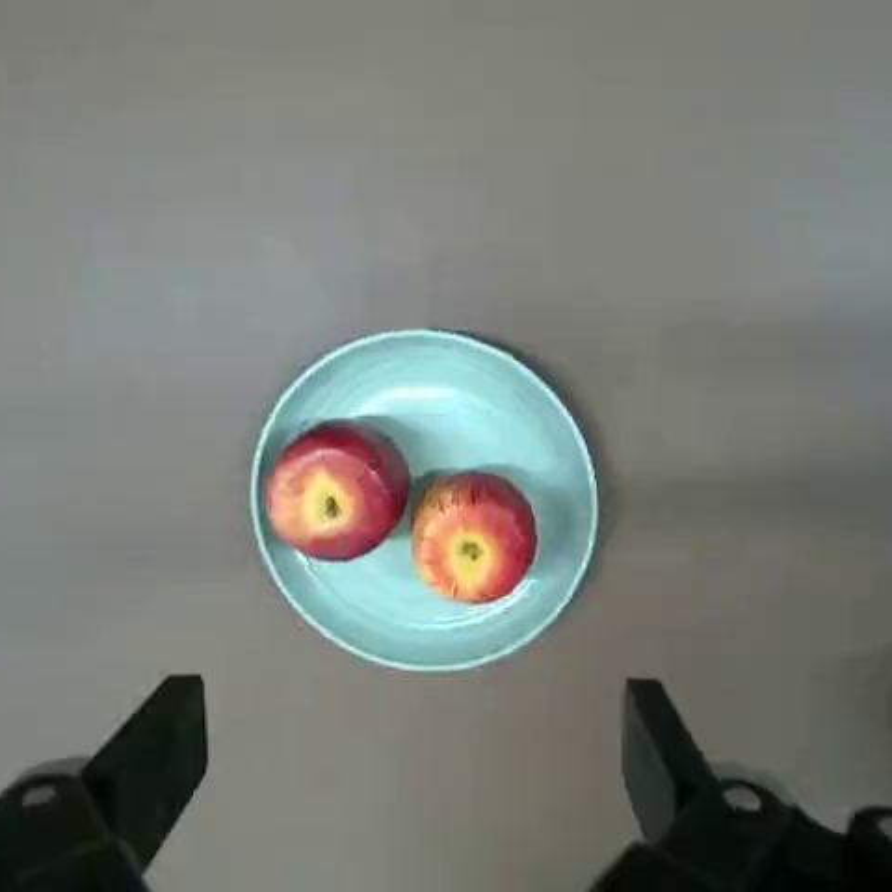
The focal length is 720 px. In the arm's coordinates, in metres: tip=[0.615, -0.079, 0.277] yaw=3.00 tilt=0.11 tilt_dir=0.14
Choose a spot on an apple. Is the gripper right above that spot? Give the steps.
Apple: pixel (476, 521)
Going straight down, the gripper lands at: (496, 483)
Offset right in the image ~ -0.009 m
Offset up in the image ~ -0.016 m
Image right, in the arm's axes = (cos(yaw), sin(yaw)) = (cos(3.00), sin(3.00)) = (-0.990, 0.141)
Image up, in the arm's axes = (-sin(yaw), cos(yaw)) = (-0.141, -0.990)
Move = offset right * image right + offset up * image up = -0.009 * (-0.990, 0.141) + (-0.016) * (-0.141, -0.990) = (0.011, 0.015) m
Target = tip + move = (0.615, -0.079) + (0.011, 0.015) = (0.626, -0.064) m
Length of the move = sqrt(0.011**2 + 0.015**2) = 0.019 m
Lined up (within 0.02 m)? 0.019 < 0.02, so yes
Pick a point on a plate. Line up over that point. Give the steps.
Plate: pixel (459, 404)
Going straight down, the gripper lands at: (496, 483)
Offset right in the image ~ -0.024 m
Offset up in the image ~ 0.039 m
Image right, in the arm's axes = (cos(yaw), sin(yaw)) = (cos(3.00), sin(3.00)) = (-0.990, 0.141)
Image up, in the arm's axes = (-sin(yaw), cos(yaw)) = (-0.141, -0.990)
Move = offset right * image right + offset up * image up = -0.024 * (-0.990, 0.141) + 0.039 * (-0.141, -0.990) = (0.018, -0.042) m
Target = tip + move = (0.615, -0.079) + (0.018, -0.042) = (0.633, -0.121) m
Length of the move = sqrt(0.018**2 + (-0.042)**2) = 0.046 m
Lined up before the move (within 0.02 m)? 0.046 >= 0.02, so no
